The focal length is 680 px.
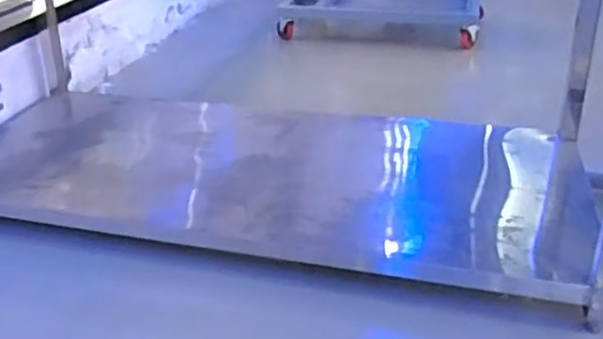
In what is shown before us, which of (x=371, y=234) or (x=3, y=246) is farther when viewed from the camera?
(x=3, y=246)

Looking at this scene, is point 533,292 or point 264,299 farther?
point 264,299

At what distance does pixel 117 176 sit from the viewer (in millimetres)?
1852

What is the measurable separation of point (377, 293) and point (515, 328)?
300 millimetres

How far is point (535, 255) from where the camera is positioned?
6.559 ft

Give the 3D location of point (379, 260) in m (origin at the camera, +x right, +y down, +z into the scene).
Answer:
(0.175, 0.208, 1.588)

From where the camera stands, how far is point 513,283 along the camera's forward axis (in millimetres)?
1519

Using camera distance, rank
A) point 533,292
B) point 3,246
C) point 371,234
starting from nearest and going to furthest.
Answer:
point 533,292, point 371,234, point 3,246

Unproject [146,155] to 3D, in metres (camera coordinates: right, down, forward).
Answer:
(-0.443, -0.041, 1.889)

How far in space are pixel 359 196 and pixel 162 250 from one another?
53.1 cm

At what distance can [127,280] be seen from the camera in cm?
179.8

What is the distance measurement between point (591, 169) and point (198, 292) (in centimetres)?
112.2

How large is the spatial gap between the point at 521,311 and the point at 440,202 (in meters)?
0.30

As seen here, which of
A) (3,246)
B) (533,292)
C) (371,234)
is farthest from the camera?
(3,246)

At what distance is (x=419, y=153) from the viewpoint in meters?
1.80

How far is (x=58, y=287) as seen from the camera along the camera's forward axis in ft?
6.01

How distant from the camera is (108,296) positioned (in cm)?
180.9

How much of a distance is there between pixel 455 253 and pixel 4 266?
120.0cm

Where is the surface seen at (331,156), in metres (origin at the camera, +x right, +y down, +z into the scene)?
(0.077, -0.038, 1.853)

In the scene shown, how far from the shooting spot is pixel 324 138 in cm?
191.7

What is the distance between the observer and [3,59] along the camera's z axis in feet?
6.86

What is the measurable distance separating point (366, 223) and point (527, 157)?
678mm

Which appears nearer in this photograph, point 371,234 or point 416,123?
point 371,234
